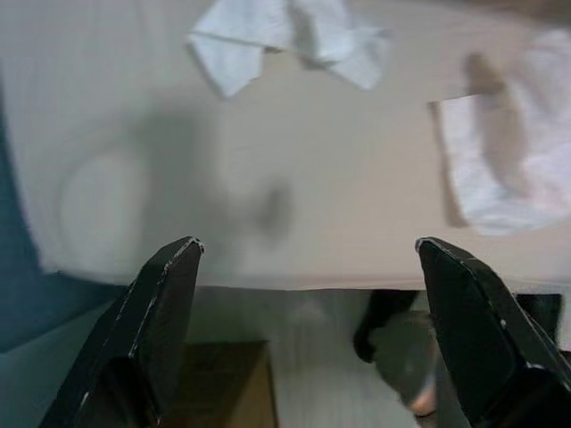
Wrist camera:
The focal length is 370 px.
What distance separates the flatter white tissue sheet at x=509, y=152 from the camera? Use m.
Approx. 0.233 m.
Measure pixel x=401, y=169 to pixel x=136, y=208, straight line. Use m.
Approx. 0.220 m.
Can you tell how far pixel x=327, y=369 is from the camera? Use m.
Approx. 0.803 m.
Measure pixel x=391, y=85 to the flatter white tissue sheet at x=509, y=152, straight line. Use m.
Approx. 0.090 m.
